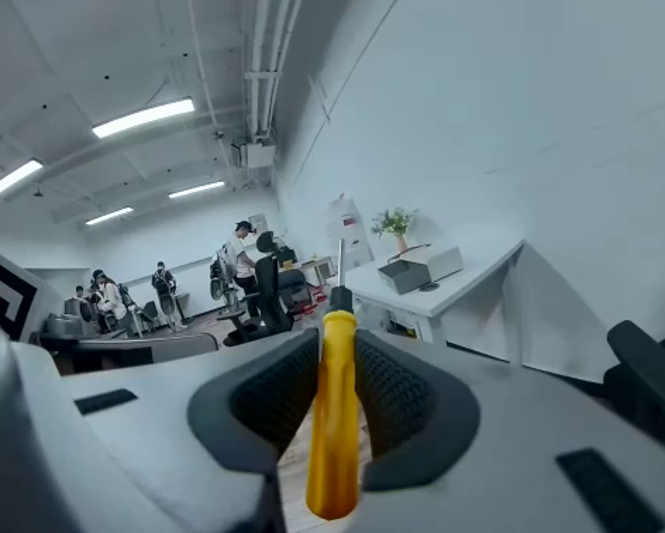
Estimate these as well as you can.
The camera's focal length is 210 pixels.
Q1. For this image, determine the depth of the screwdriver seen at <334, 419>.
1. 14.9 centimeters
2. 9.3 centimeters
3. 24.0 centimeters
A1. 2. 9.3 centimeters

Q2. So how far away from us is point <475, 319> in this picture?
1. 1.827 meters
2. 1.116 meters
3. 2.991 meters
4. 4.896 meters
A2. 2. 1.116 meters

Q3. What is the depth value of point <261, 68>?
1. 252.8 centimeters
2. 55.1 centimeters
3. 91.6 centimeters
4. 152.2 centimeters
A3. 4. 152.2 centimeters

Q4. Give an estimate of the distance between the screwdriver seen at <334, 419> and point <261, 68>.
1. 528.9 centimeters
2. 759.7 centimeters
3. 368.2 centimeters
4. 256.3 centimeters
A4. 4. 256.3 centimeters

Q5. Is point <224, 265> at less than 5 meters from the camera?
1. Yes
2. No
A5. 1. Yes

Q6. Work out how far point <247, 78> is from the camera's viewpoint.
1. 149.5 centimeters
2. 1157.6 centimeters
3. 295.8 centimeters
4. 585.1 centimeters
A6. 1. 149.5 centimeters

